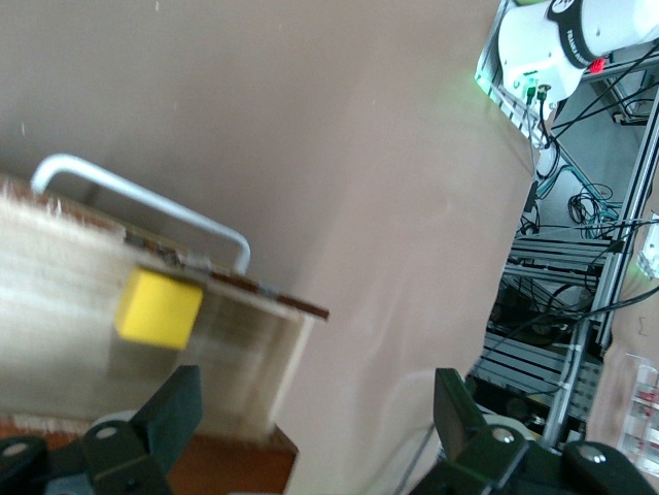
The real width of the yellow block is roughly 58 mm.
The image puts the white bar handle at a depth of 397 mm.
